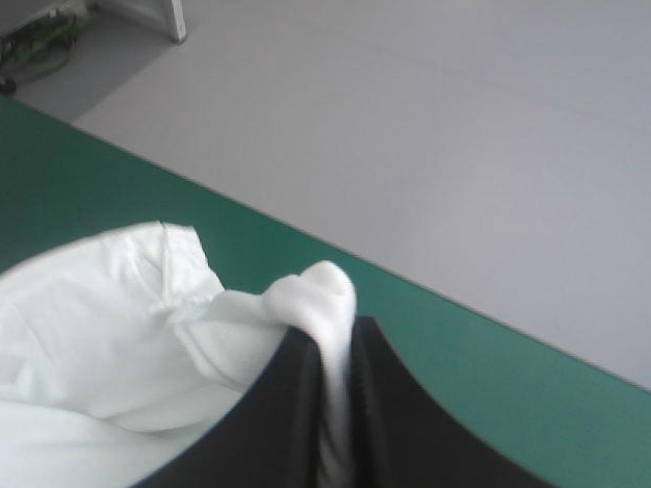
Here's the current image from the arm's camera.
camera-to-surface at column 208, row 204 minus camera-to-surface at column 45, row 477 (mm)? Number only.

446

depth of the surface at column 276, row 452
Use mm. Number only.

69

Quick one: depth of the surface at column 492, row 324 (mm)? Number only.

566

does the camera sit more than 160 millimetres from the surface at column 296, row 441
Answer yes or no.

no

